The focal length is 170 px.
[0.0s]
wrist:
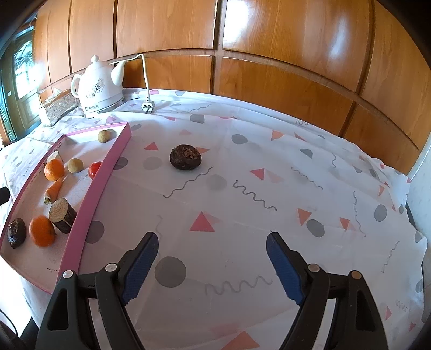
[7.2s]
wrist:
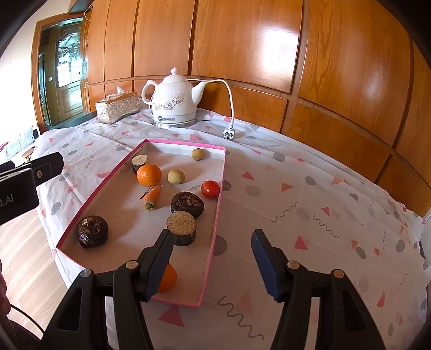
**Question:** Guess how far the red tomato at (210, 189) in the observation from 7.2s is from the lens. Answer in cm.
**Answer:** The depth is 24.7 centimetres.

